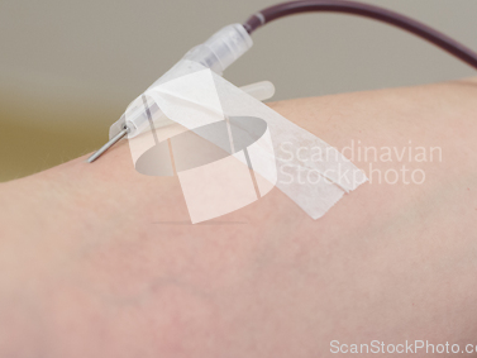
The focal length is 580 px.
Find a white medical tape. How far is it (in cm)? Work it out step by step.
Pixel: (233, 148)
Edges: (129, 108), (352, 189)
Size in pixels = sqrt((352 - 129)^2 + (189 - 108)^2) = 237 px
True size ≈ 5.7 cm
Distance = focal length * true size / size in pixels = 580 * 5.7 / 237 = 13.9 cm
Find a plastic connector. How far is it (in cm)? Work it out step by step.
Pixel: (222, 48)
Edges: (184, 58), (248, 34)
Size in pixels = sqrt((248 - 184)^2 + (58 - 34)^2) = 68 px
True size ≈ 1.9 cm
Distance = focal length * true size / size in pixels = 580 * 1.9 / 68 = 16.2 cm
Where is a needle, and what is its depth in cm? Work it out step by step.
Pixel: (108, 144)
Edges: (86, 161), (127, 129)
Size in pixels = sqrt((127 - 86)^2 + (161 - 129)^2) = 52 px
True size ≈ 1.3 cm
Distance = focal length * true size / size in pixels = 580 * 1.3 / 52 = 14.5 cm
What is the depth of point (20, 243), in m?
0.117
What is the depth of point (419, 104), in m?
0.169
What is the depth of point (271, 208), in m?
0.135
